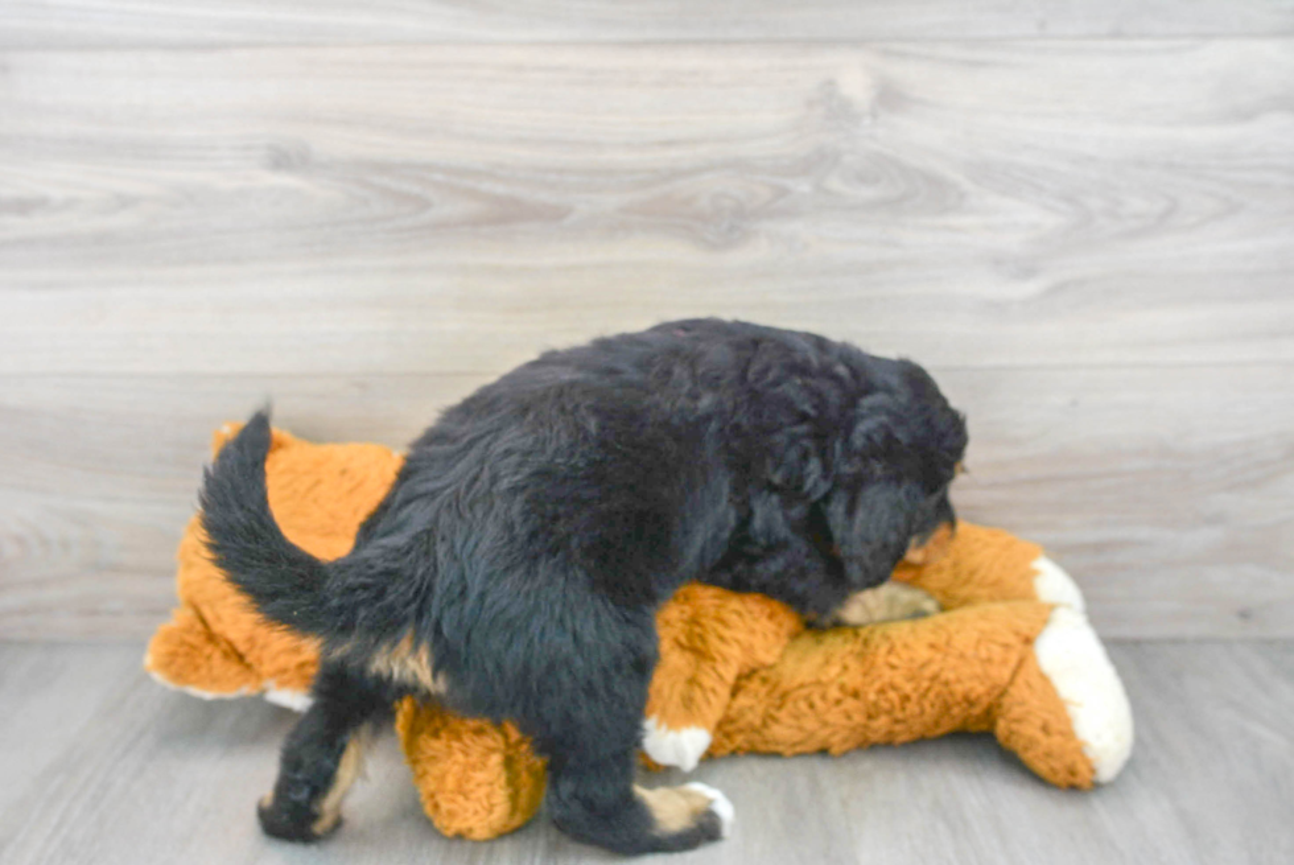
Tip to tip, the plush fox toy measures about 19.7 in.
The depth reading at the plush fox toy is 30.6 in.
